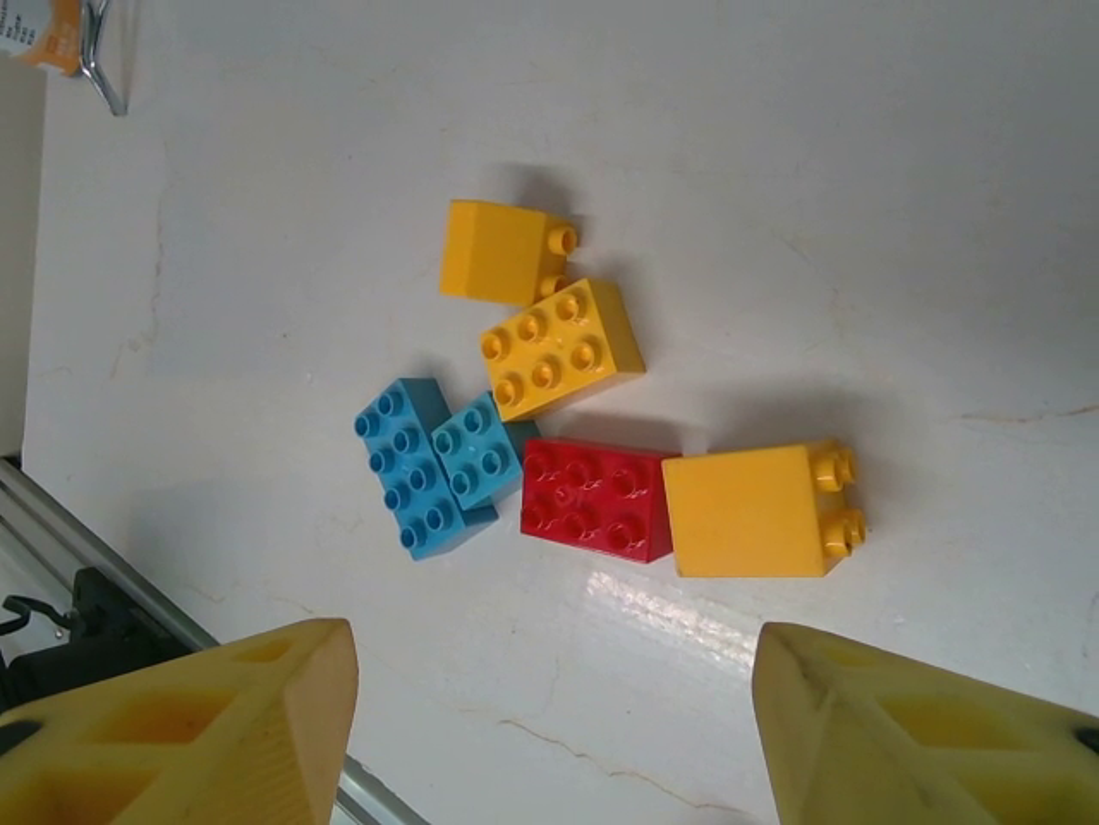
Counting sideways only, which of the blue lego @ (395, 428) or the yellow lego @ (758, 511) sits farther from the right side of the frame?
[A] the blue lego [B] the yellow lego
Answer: [A]
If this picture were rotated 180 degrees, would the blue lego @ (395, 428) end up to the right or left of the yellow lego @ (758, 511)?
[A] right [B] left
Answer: [A]
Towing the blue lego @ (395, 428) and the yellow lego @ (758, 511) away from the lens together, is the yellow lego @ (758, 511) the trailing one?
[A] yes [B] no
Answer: [A]
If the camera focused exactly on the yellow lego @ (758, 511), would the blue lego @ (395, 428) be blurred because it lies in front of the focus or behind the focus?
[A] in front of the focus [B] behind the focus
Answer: [B]
